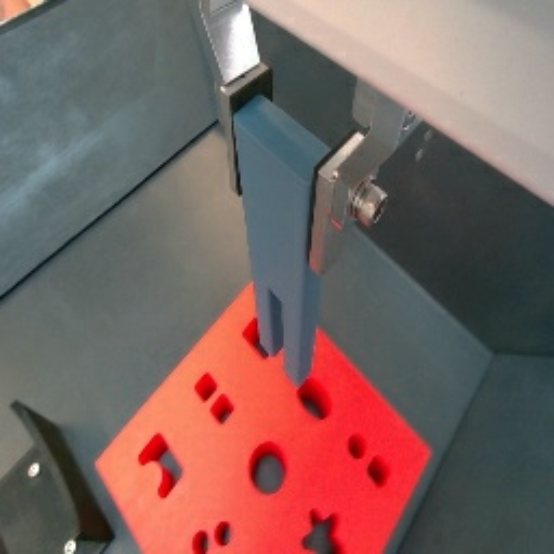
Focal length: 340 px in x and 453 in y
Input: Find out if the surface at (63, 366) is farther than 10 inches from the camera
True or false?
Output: True
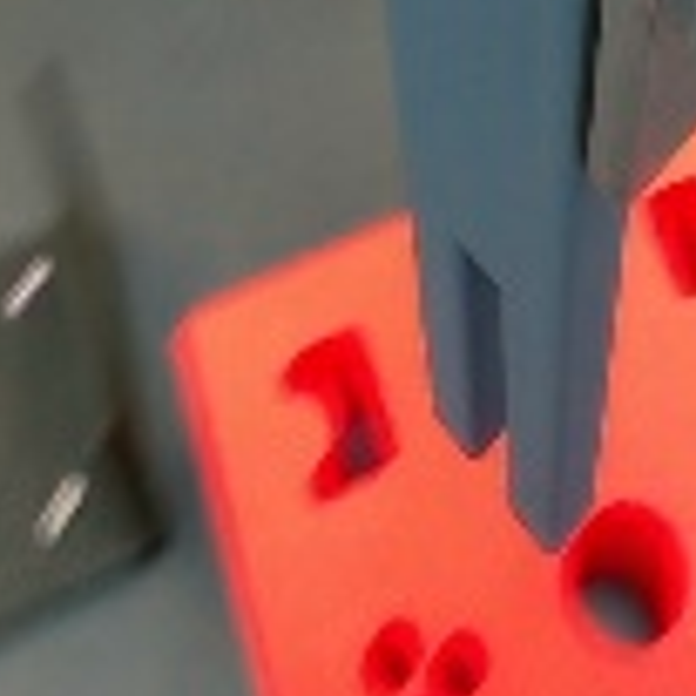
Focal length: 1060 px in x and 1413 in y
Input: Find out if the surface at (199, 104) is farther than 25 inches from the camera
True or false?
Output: False
